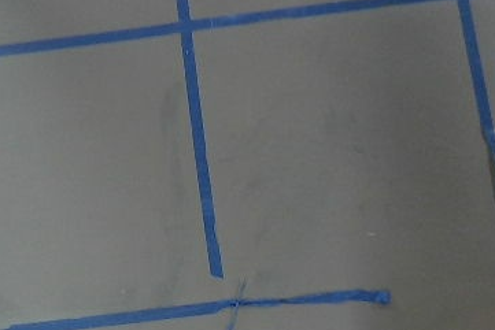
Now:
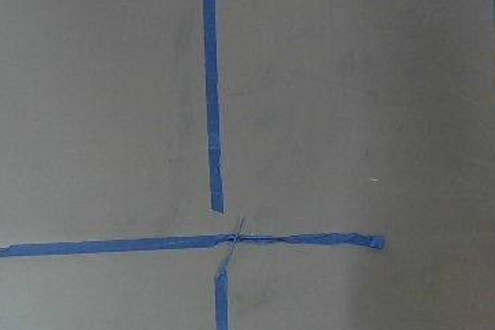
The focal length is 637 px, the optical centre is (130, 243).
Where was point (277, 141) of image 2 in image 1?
[270, 203]
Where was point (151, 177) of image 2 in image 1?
[148, 247]
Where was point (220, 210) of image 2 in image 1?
[219, 275]
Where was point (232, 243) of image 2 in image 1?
[235, 308]
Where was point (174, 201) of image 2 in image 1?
[173, 270]
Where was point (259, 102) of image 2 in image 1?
[249, 166]
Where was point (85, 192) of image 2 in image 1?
[83, 267]
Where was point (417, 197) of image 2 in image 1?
[417, 249]
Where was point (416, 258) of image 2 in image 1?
[424, 310]
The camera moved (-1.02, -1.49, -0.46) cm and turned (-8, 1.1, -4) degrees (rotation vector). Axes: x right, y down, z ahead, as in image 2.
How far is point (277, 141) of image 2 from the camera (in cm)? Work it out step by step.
Match in image 1: (270, 203)
Lens distortion: small
With the camera's turn undone = (270, 203) rotated by (8, -1.1, 4) degrees = (265, 122)
Shift in y = 122 - 141 = -19 px
Pixels from centre = 122 - 243 = -121 px
Depth = (focal length · move down - pixels from centre · move ahead) / shift = (637 · (-1.49) - (-121) · (-0.46)) / (-19) = (-949.13 - 55.66) / (-19) = -1004.79 / (-19) = 52.9 cm
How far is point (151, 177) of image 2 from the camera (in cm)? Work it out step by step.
Match in image 1: (148, 247)
Lens distortion: small
With the camera's turn undone = (148, 247) rotated by (8, -1.1, 4) degrees = (139, 158)
Shift in y = 158 - 177 = -19 px
Pixels from centre = 158 - 243 = -85 px
Depth = (focal length · move down - pixels from centre · move ahead) / shift = (637 · (-1.49) - (-85) · (-0.46)) / (-19) = (-949.13 - 39.1) / (-19) = -988.23 / (-19) = 52.0 cm
